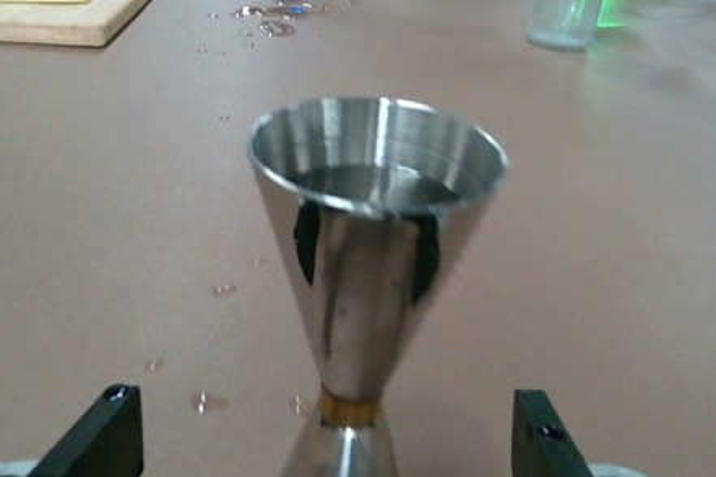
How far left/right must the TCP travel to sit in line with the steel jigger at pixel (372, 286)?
1.1 centimetres right
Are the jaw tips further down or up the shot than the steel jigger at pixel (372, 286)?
down
